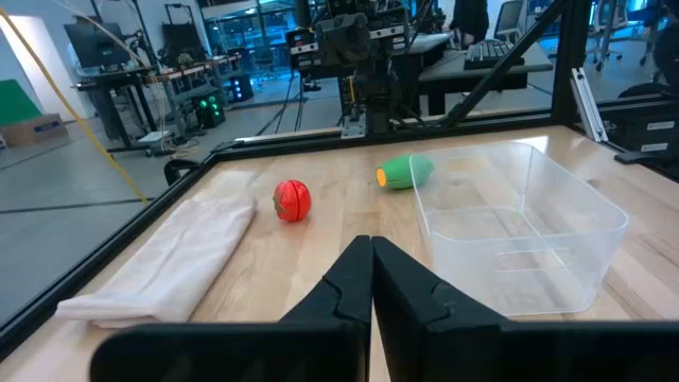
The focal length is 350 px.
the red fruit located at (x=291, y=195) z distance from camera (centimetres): 44.4
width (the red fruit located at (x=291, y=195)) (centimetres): 4.7
